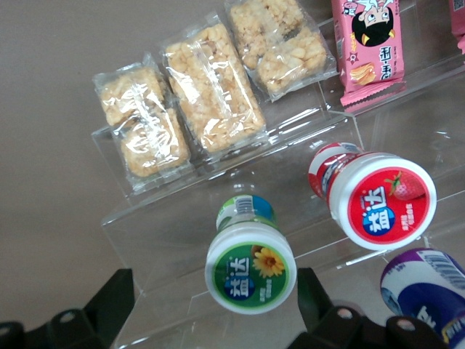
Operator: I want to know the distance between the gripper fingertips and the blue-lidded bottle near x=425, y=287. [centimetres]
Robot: 11.4 centimeters.
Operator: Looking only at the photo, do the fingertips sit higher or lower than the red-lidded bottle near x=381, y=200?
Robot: Lower.
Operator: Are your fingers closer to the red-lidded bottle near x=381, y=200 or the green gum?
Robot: The green gum.
